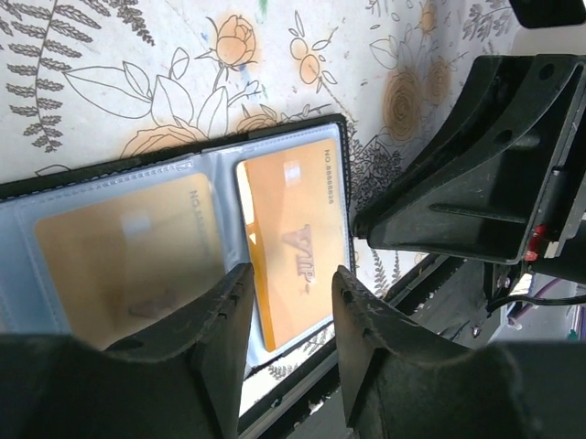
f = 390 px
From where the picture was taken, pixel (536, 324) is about 527 millimetres away.
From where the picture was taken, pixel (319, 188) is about 177 millimetres away.
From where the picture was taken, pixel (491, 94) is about 204 millimetres away.
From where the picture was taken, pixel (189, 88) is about 136 millimetres away.
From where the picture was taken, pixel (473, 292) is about 347 millimetres away.
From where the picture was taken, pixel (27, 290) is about 109 millimetres away.
